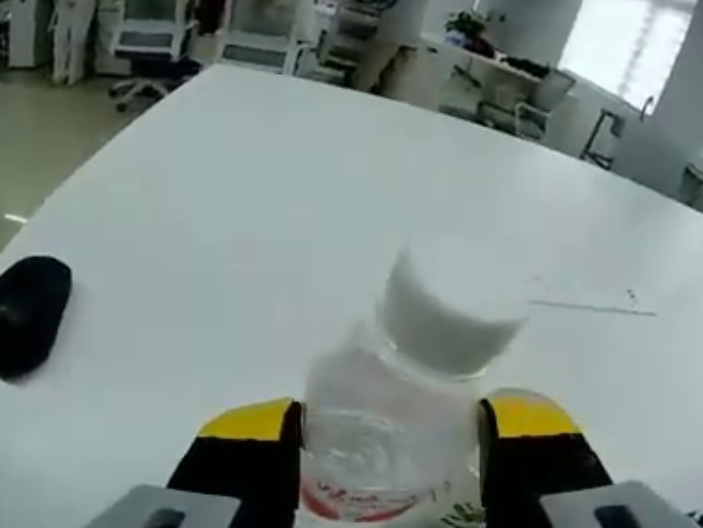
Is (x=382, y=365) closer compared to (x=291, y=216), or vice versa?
(x=382, y=365)

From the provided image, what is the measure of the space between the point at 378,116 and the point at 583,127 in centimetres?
314.0

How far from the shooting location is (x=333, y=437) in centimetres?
9.2

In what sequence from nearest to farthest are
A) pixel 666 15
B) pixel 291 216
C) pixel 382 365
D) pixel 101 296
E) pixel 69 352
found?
pixel 382 365
pixel 69 352
pixel 101 296
pixel 291 216
pixel 666 15

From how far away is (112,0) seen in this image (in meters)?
1.919

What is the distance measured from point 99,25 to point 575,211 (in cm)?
320.0

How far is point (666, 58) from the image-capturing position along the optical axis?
2.170 m

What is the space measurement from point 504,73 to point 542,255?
312.8 centimetres

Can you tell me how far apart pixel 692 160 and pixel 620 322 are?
276.2 centimetres

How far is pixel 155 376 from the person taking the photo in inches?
8.71

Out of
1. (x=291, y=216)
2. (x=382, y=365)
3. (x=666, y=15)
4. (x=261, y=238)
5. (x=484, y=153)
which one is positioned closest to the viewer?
(x=382, y=365)

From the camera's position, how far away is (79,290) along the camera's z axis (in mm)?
248

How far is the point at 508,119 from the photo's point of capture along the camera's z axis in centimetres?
283.6

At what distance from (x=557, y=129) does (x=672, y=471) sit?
3.401 meters

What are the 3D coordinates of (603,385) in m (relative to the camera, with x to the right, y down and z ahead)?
(0.227, 0.119, 0.295)

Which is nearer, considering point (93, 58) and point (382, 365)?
point (382, 365)

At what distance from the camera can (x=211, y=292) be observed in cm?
28.7

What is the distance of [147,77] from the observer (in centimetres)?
227.4

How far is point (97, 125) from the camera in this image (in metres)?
1.903

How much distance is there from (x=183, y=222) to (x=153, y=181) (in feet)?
0.273

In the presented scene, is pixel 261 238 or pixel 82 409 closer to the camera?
pixel 82 409

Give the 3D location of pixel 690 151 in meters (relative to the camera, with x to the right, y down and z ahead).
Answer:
(2.459, -0.768, 1.968)

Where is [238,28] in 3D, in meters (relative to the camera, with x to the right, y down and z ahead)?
(-0.680, -1.322, 1.893)
